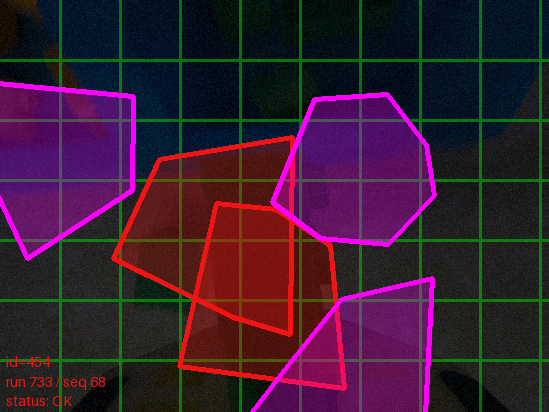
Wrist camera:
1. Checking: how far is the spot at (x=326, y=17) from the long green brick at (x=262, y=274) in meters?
My estimate is 0.172 m.
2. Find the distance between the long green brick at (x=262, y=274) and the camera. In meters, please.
I'd estimate 0.063 m.
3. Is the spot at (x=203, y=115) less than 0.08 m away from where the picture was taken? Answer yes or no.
no
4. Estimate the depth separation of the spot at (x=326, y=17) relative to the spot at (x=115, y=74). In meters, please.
0.071 m farther.
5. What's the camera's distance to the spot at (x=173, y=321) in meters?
Maybe 0.202 m.
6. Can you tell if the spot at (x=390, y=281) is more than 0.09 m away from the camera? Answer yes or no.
yes
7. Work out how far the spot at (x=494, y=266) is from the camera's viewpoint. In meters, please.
About 0.194 m.
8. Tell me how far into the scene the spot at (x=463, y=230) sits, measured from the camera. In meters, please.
Roughly 0.196 m from the viewpoint.
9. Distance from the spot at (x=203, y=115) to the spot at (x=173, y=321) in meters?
Close to 0.124 m.
